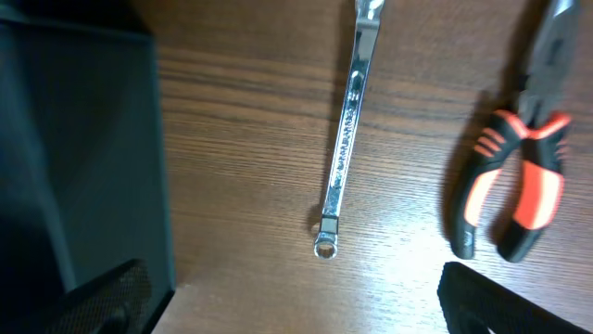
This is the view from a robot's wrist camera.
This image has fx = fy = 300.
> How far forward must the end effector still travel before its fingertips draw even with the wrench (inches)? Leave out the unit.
3.3
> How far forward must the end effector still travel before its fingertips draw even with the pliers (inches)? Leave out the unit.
3.1
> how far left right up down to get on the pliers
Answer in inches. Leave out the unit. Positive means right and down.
4.9, -1.0
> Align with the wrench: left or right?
right
